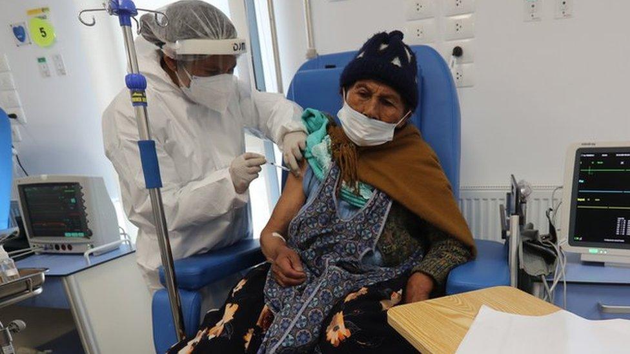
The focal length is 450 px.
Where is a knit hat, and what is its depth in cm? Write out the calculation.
Pixel: (386, 66)
Opposite edges: (357, 54), (417, 78)
Size in pixels = sqrt((417 - 357)^2 + (78 - 54)^2) = 65 px
Actual size: about 17.3 cm
Depth = focal length * actual size / size in pixels = 450 * 17.3 / 65 = 119.8 cm
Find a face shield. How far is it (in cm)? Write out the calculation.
Pixel: (208, 69)
Opposite edges: (166, 43), (236, 89)
Size in pixels = sqrt((236 - 166)^2 + (89 - 43)^2) = 84 px
Actual size: about 24.4 cm
Depth = focal length * actual size / size in pixels = 450 * 24.4 / 84 = 130.7 cm
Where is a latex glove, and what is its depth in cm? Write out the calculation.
Pixel: (294, 149)
Opposite edges: (293, 173), (295, 131)
Size in pixels = sqrt((295 - 293)^2 + (173 - 131)^2) = 42 px
Actual size: about 12.6 cm
Depth = focal length * actual size / size in pixels = 450 * 12.6 / 42 = 135.0 cm
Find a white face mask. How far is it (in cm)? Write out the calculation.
Pixel: (365, 127)
Opposite edges: (337, 116), (393, 136)
Size in pixels = sqrt((393 - 337)^2 + (136 - 116)^2) = 59 px
Actual size: about 16.3 cm
Depth = focal length * actual size / size in pixels = 450 * 16.3 / 59 = 124.3 cm
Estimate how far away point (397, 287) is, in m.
1.13
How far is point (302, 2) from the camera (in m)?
1.81
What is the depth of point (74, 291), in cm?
174.4
